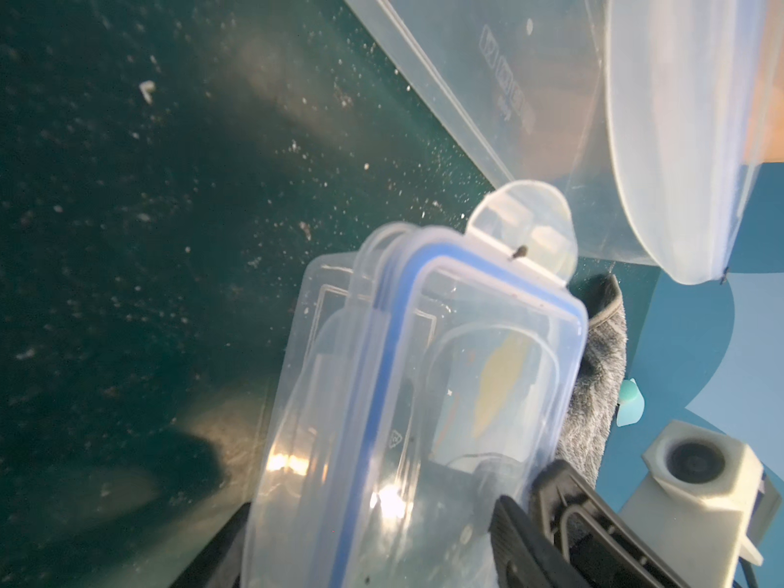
Is the grey cloth at (592,407) less than 37 centimetres away from the gripper tips or not?
=> Yes.
